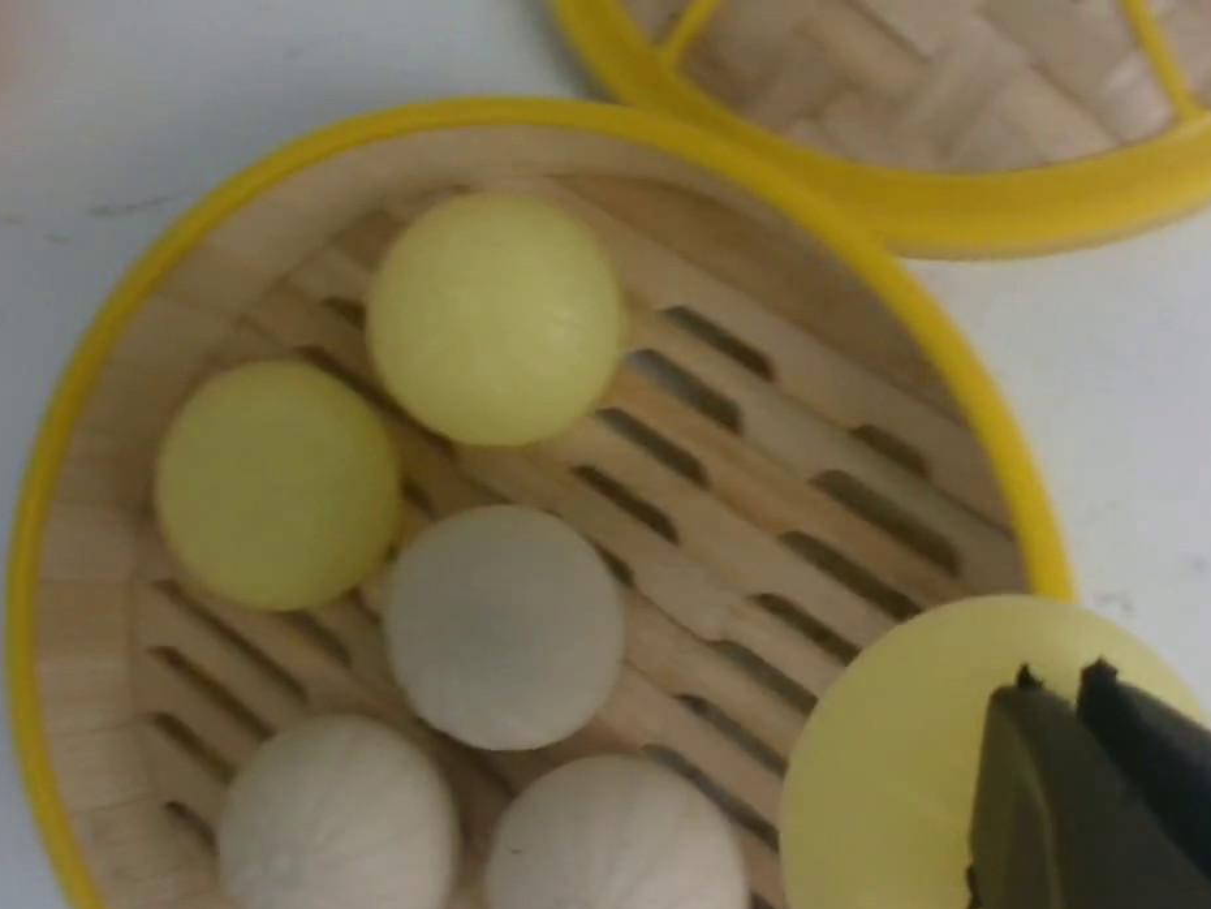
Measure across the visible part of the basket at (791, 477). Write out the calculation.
True size: about 21.6 cm
Edge pixels: (16, 518), (1051, 518)
Size in pixels = 1051 - 16 = 1035 px
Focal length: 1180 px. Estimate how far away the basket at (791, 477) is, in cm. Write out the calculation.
Distance from the camera = focal length * true size / size in pixels = 1180 * 21.6 / 1035 = 24.6 cm
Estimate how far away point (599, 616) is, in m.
0.24
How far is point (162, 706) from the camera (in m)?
0.29
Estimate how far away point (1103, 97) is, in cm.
25.2
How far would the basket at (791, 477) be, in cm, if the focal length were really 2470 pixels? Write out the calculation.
Distance from the camera = focal length * true size / size in pixels = 2470 * 21.6 / 1035 = 51.5 cm
